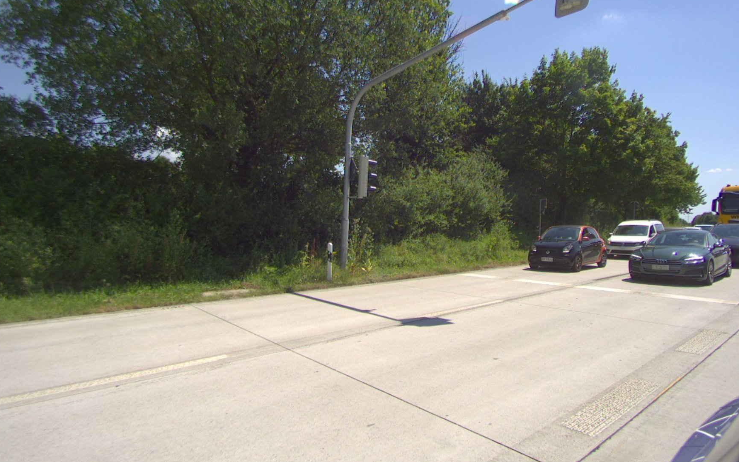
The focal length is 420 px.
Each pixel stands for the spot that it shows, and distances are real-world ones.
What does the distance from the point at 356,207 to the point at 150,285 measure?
30.9ft

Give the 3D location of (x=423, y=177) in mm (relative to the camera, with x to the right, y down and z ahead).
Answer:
(2701, -2555, 20911)

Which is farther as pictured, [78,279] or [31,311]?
[78,279]

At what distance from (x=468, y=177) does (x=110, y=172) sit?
1676 cm

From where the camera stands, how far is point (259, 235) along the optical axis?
1435cm

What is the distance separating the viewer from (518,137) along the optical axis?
92.1ft

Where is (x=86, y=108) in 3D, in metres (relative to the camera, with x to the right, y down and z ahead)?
(-7.93, -3.29, 11.78)

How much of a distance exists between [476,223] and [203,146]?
13958 millimetres

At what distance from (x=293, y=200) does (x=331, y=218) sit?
1498 millimetres

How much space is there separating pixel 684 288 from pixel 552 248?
464cm

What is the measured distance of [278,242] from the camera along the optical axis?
46.2 ft

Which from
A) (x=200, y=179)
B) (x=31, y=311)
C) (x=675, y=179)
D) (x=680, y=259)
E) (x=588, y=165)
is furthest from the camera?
(x=675, y=179)

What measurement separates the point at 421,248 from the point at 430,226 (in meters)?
2.20

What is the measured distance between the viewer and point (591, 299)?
8504 mm

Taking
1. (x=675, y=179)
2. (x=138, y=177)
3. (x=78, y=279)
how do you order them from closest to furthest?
(x=78, y=279), (x=138, y=177), (x=675, y=179)

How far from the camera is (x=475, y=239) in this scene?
20656mm

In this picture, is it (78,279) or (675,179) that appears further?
(675,179)

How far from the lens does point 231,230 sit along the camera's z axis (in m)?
13.0

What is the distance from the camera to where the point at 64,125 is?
13087 mm

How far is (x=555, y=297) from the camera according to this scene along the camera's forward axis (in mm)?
8831

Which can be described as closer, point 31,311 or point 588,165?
point 31,311

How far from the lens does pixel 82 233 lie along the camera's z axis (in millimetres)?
10653

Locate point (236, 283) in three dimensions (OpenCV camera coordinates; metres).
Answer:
(-3.26, 1.23, 10.43)
